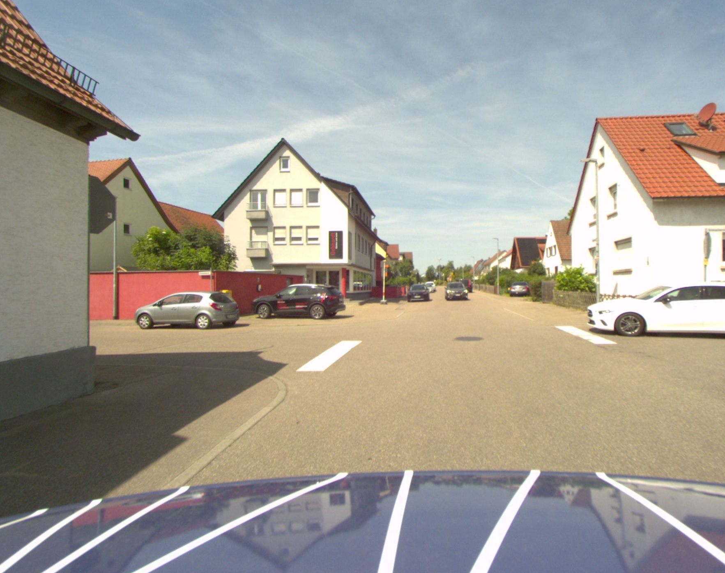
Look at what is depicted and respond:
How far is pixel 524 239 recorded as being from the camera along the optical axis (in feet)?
209

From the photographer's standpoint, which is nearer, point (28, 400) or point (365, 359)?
point (28, 400)

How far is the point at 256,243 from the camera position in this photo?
94.6 feet

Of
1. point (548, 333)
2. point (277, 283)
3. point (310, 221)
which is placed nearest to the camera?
point (548, 333)

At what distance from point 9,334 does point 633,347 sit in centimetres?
1098

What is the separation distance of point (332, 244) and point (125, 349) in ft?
58.0

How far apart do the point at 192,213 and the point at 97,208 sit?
3441 centimetres

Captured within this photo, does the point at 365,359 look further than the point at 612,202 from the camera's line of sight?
No

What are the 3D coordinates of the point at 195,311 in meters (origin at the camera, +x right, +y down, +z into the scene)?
(-6.08, 0.93, 14.98)

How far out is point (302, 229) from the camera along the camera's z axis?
93.3ft

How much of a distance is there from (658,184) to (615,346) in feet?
29.4

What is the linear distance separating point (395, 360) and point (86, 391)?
503 centimetres

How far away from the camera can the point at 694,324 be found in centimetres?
825

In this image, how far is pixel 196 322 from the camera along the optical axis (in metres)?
15.1

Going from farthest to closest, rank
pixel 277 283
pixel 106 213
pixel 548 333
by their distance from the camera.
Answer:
pixel 277 283, pixel 548 333, pixel 106 213

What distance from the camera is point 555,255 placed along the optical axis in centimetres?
4393

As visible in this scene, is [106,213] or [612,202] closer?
[106,213]

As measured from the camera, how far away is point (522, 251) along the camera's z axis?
61.9 metres

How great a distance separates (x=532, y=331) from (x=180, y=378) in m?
9.78

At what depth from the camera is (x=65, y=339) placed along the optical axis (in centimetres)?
542

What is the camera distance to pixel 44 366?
5143 mm

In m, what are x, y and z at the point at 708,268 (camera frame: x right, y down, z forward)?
(13.09, -0.70, 12.50)

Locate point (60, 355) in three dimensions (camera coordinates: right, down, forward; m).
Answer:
(-3.79, 0.89, 5.34)
